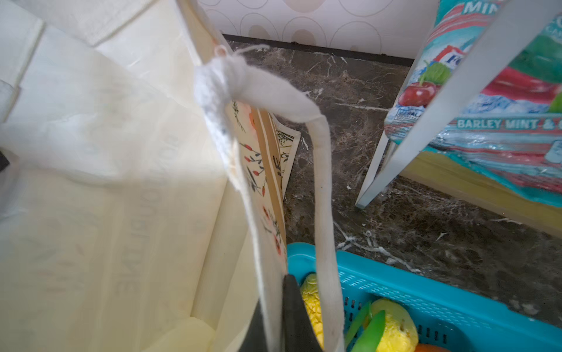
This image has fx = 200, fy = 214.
camera to point (252, 18) distance pls
I need it in centimeters.
44.0
Checking: how far is point (471, 30) from my camera right now in centimeters?
13.7
camera to point (361, 59) distance pls
I need it in centimeters.
39.0
If I'm looking through this camera, how far away is point (488, 294) in centimeters?
24.6
What's the depth to point (83, 167) in centimeters?
21.2
How far from the camera would you say point (123, 106) is in centimeters?
18.8
What's the 3D distance point (471, 30) to point (488, 294) in centimeters?
29.0
Any idea how far point (252, 18) is from point (54, 135) in centimeters?
41.9
